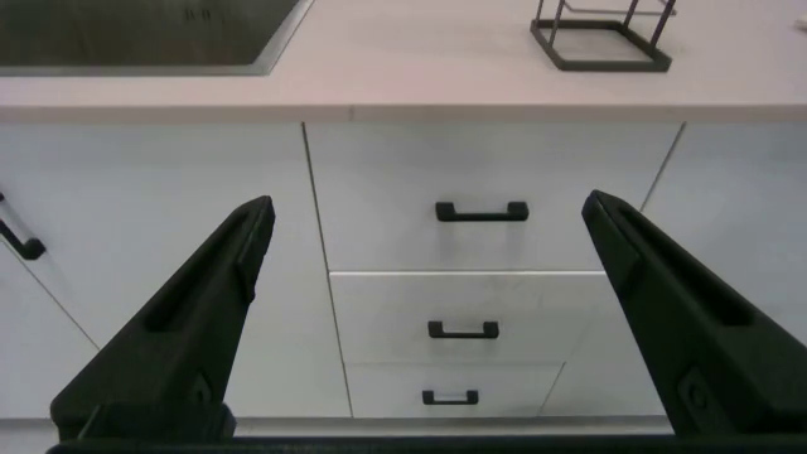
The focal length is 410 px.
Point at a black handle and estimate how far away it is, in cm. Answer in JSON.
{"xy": [472, 395], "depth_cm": 74.5}
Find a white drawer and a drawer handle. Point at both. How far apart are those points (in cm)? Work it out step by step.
White drawer: at (511, 389), depth ≈ 73.4 cm
Drawer handle: at (517, 215), depth ≈ 44.3 cm
Difference across the image ≈ 30.7 cm
Depth difference = 73.4 − 44.3 = 29.1 cm
Straight-line distance = √(difference across the image² + depth difference²) = √(30.7² + 29.1²) = 42.3 cm
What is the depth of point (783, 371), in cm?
6.9
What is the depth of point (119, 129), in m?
0.382
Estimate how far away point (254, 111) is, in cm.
35.0
